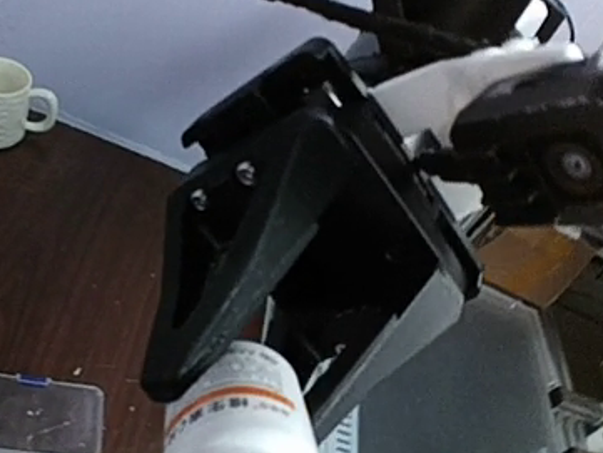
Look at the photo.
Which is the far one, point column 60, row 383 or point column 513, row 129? point column 60, row 383
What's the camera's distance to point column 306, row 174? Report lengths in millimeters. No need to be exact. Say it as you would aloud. one hundred thirty-nine millimetres
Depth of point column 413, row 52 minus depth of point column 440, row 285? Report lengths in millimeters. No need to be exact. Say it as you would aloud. forty-three millimetres
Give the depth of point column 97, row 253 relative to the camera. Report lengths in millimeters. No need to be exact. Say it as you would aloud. six hundred twelve millimetres
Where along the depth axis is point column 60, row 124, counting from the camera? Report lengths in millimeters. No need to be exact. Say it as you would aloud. seven hundred thirty-seven millimetres
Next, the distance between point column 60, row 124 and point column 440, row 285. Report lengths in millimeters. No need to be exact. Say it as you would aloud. seven hundred eight millimetres
